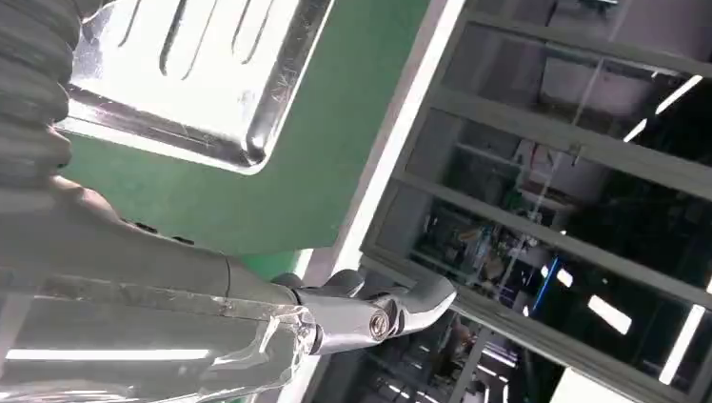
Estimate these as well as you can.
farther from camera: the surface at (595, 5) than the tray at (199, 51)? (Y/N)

Y

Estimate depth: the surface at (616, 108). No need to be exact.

2.8 m

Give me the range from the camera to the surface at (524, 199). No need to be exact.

2.9 m

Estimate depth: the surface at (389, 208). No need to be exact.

3.1 m

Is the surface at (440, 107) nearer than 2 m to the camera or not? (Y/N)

N

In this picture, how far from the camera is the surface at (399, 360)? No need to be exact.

3.0 m

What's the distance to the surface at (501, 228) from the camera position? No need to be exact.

2.9 m

